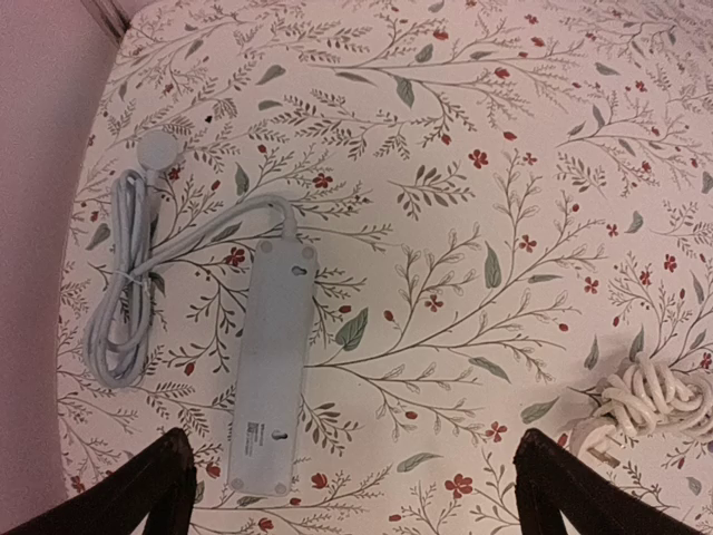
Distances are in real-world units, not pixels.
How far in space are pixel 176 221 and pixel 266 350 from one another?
0.15 meters

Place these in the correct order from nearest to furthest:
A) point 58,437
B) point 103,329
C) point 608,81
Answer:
1. point 103,329
2. point 58,437
3. point 608,81

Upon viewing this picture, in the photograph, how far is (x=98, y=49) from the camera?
386 millimetres

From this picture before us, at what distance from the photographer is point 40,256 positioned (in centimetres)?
30.0

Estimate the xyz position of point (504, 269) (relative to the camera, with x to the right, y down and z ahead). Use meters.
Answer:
(0.111, 0.005, 0.266)

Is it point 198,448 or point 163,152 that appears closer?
point 198,448

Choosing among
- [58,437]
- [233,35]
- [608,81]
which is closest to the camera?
[58,437]

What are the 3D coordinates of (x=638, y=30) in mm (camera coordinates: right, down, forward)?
(362, -292, 324)

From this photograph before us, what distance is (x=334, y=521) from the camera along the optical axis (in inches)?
8.99

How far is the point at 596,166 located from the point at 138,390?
1.417ft

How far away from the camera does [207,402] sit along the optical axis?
0.846 ft

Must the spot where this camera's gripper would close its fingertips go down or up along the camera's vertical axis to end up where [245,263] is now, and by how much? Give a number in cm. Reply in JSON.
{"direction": "up", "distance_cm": 5.1}

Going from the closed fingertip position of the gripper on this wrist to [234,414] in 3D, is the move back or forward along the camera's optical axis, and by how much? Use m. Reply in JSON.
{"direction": "forward", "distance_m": 0.128}

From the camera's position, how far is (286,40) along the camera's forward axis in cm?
34.5

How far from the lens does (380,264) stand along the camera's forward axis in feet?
0.90

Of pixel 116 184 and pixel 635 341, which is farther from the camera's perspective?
pixel 116 184

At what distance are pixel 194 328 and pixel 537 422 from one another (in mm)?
266

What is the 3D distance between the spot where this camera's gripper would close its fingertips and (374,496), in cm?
17.8

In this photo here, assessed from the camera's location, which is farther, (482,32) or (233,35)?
(233,35)

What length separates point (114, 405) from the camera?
0.26m

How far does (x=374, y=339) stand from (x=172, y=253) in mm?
172

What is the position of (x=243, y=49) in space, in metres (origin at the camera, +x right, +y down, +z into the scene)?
(-0.115, -0.224, 0.348)

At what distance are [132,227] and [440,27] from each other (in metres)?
0.35

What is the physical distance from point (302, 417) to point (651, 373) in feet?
0.81

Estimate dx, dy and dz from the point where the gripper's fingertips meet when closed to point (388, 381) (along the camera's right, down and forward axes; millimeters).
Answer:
(24, 30, 160)

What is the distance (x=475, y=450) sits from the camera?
9.21 inches

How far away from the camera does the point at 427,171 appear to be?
0.29 metres
